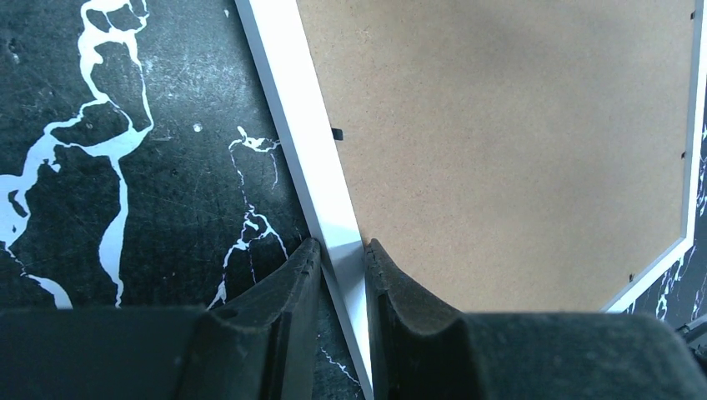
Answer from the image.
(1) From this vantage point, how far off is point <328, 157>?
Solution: 0.138 meters
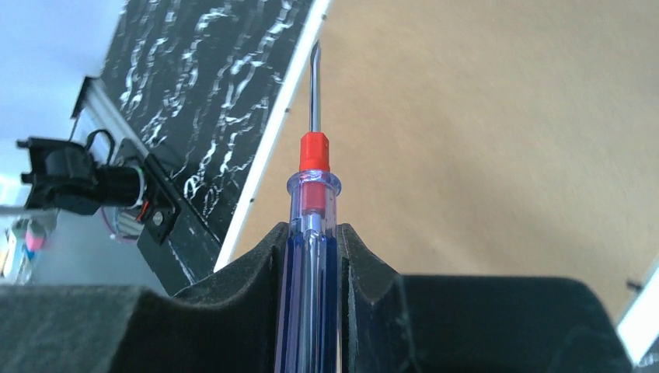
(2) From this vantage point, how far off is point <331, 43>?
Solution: 0.325 meters
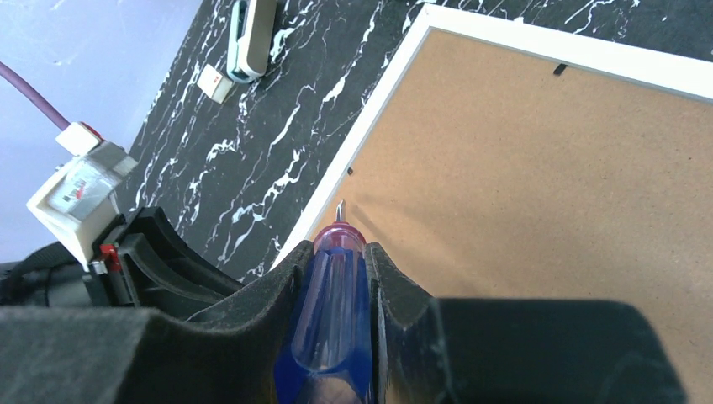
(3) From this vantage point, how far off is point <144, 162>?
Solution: 0.567 meters
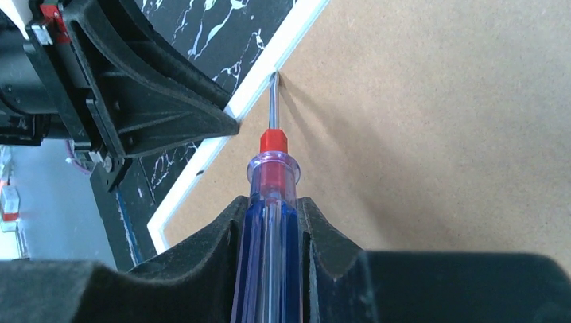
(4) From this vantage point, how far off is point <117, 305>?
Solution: 0.040 meters
